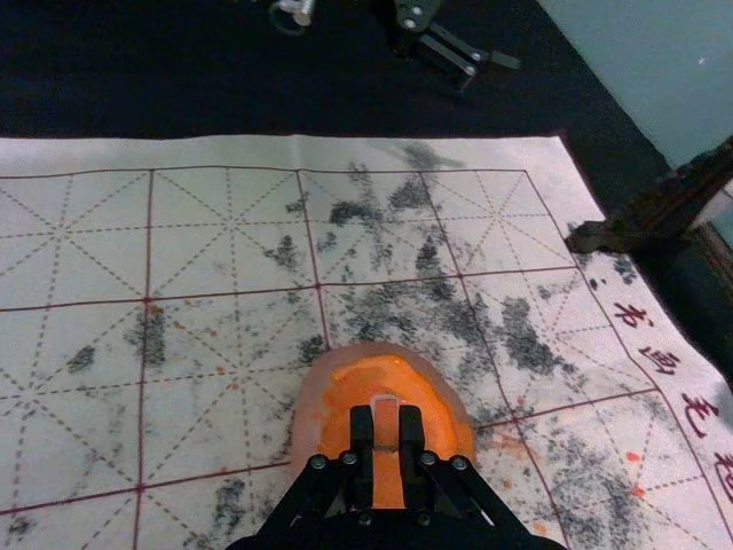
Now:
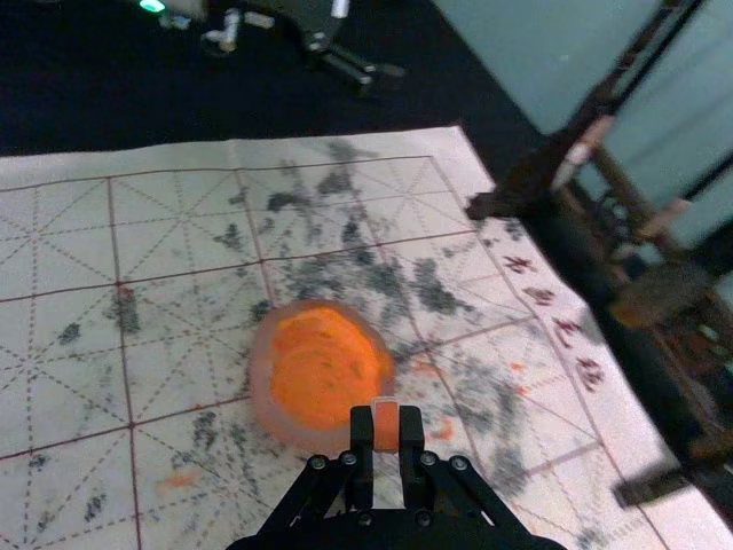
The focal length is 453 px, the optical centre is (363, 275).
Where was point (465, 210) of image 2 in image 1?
[565, 240]
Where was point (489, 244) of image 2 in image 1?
[596, 286]
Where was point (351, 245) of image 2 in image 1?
[426, 274]
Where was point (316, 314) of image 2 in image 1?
[380, 362]
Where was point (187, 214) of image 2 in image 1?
[236, 221]
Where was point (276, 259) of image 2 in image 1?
[336, 284]
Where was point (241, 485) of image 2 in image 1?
out of view
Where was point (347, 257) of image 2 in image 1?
[421, 288]
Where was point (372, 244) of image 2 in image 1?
[452, 275]
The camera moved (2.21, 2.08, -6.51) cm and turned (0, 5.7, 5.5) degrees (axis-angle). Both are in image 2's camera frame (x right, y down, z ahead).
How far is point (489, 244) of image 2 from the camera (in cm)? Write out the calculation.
Match in image 1: (596, 286)
Lens distortion: small
Without the rotation = (596, 286) rotated by (0, -5.7, -5.5) degrees = (542, 266)
Parallax in x = 542 - 489 = 53 px
Pixels from centre = 542 - 363 = 179 px
Depth = (focal length × move right - pixels from centre × move ahead) / parallax = (453 × 2.21 - 179 × (-6.51)) / 53 = (1001.13 - (-1165.29)) / 53 = 2166.42 / 53 = 40.9 cm
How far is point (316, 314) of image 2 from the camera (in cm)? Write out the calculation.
Match in image 1: (380, 362)
Lens distortion: small
Without the rotation = (380, 362) rotated by (0, -5.7, -5.5) degrees = (343, 362)
Parallax in y = 362 - 314 = 48 px
Pixels from centre = 362 - 275 = 87 px
Depth = (focal length × move down - pixels from centre × move ahead) / parallax = (453 × 2.08 - 87 × (-6.51)) / 48 = (942.24 - (-566.37)) / 48 = 1508.61 / 48 = 31.4 cm
